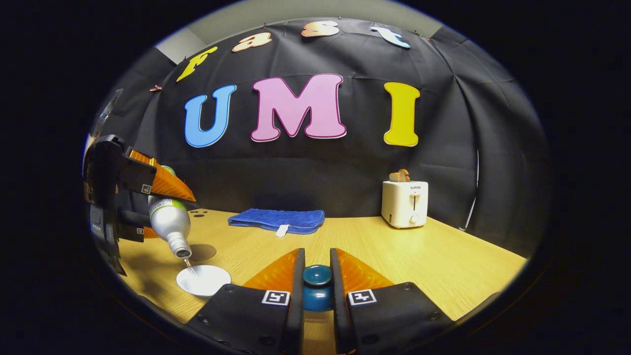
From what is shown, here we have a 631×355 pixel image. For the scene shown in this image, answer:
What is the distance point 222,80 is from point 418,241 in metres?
1.05

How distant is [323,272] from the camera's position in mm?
100

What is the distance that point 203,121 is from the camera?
562 mm

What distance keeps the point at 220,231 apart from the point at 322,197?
42.9 cm

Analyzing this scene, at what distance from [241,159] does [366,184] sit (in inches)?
21.29

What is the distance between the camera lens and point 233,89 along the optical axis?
0.53m

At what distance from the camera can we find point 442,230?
0.37 meters

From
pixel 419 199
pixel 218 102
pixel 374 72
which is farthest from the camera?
pixel 218 102

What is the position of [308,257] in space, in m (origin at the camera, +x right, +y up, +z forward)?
(-0.017, -0.195, 0.326)

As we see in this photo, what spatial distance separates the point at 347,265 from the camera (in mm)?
105

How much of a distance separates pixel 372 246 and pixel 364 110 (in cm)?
53.6

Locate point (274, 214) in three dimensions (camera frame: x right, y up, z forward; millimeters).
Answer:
(-179, -158, 657)

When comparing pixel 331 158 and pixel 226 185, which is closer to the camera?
pixel 331 158

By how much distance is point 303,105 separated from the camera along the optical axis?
0.55 meters

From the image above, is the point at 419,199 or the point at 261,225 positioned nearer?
the point at 419,199

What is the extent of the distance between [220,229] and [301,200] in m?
0.36

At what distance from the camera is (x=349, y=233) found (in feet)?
1.56

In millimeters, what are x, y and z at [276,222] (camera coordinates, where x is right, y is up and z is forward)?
(-143, -165, 547)

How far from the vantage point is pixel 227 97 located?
0.54 meters

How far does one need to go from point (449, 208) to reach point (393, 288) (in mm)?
735

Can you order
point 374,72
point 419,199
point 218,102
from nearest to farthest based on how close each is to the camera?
1. point 419,199
2. point 374,72
3. point 218,102

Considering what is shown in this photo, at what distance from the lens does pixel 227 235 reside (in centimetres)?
43.0

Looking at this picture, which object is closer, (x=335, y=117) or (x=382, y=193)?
(x=335, y=117)
